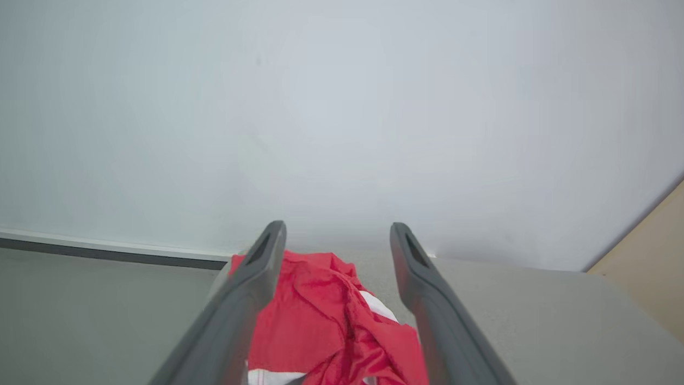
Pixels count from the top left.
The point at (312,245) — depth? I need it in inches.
That's 29.4 inches.

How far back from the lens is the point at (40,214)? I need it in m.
Looks like 0.635 metres.

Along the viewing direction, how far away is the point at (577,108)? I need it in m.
I'd say 0.578 metres.

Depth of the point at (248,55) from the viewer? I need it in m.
It's 0.501 metres away.

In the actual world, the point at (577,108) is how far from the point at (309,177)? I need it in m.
Estimated: 0.613 metres.

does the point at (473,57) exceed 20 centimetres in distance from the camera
Yes.

